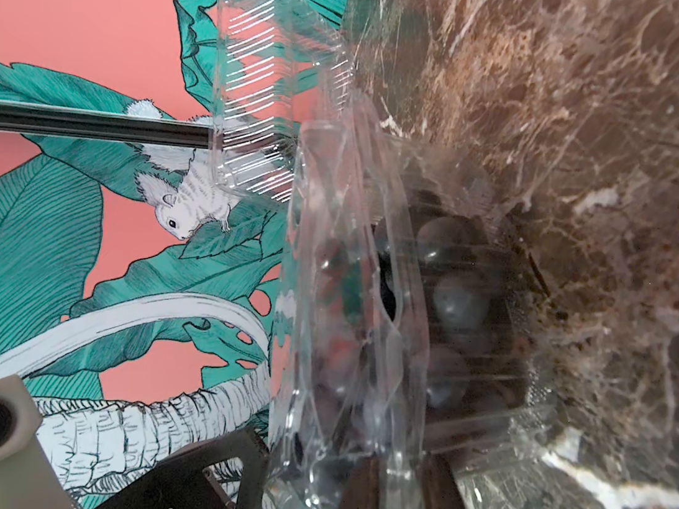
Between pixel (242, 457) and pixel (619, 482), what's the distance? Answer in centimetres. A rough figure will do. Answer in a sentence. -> The Euclidean distance from pixel (242, 457) to pixel (619, 482) measures 16 cm.
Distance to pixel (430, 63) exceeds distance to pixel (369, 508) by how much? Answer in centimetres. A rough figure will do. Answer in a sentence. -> How much farther pixel (430, 63) is than pixel (369, 508) from the camera: 15 cm.
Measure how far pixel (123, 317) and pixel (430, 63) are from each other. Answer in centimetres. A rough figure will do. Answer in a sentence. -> The distance separating pixel (123, 317) and pixel (430, 63) is roughly 69 cm.
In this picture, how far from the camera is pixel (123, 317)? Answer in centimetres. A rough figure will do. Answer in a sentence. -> Looking through the camera, pixel (123, 317) is about 76 cm away.
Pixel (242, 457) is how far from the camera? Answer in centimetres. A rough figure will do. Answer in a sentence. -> In this image, the depth of pixel (242, 457) is roughly 20 cm.
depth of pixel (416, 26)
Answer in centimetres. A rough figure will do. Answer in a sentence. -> Along the camera's viewing axis, pixel (416, 26) is 25 cm out.
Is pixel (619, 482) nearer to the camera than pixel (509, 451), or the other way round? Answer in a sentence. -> Of pixel (509, 451) and pixel (619, 482), the one in front from the camera's view is pixel (619, 482).
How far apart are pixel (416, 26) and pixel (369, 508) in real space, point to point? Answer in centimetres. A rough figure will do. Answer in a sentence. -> The estimated distance from pixel (369, 508) to pixel (416, 26) is 25 cm.
